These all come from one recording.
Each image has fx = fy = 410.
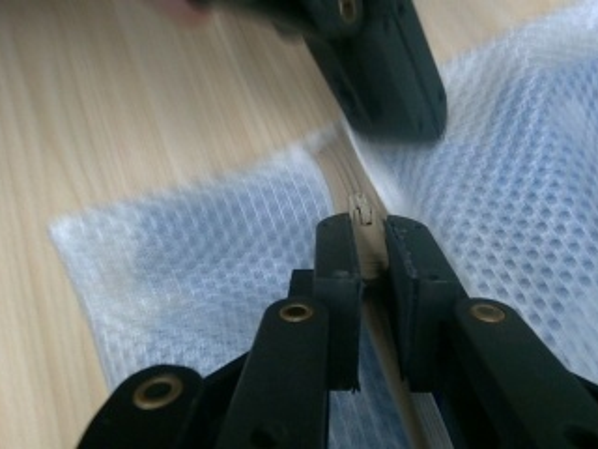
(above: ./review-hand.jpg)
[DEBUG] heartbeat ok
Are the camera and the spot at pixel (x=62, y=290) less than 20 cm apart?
Yes
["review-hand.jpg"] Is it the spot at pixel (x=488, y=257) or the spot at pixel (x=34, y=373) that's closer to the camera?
The spot at pixel (x=488, y=257)
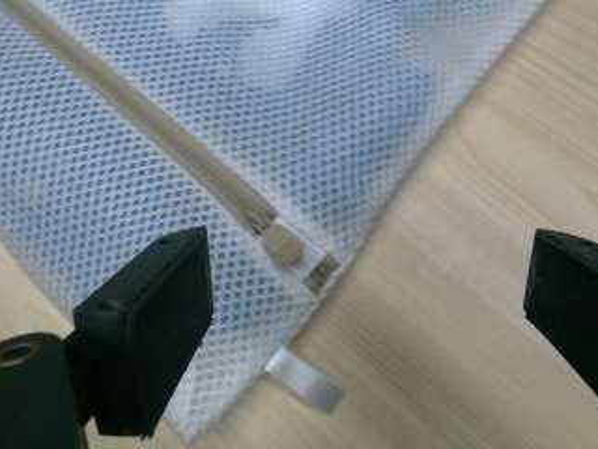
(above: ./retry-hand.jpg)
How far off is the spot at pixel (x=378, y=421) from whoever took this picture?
15.4 cm
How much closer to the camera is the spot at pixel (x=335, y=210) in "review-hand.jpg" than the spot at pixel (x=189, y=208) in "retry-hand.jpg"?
6.1 cm
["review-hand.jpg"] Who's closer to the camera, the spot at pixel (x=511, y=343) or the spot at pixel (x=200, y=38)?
The spot at pixel (x=511, y=343)
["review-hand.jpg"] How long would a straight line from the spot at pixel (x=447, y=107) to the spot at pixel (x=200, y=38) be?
8.9 cm
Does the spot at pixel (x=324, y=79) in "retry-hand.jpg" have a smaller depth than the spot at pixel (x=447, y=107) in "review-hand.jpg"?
No
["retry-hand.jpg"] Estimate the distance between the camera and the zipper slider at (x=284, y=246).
16.3 cm
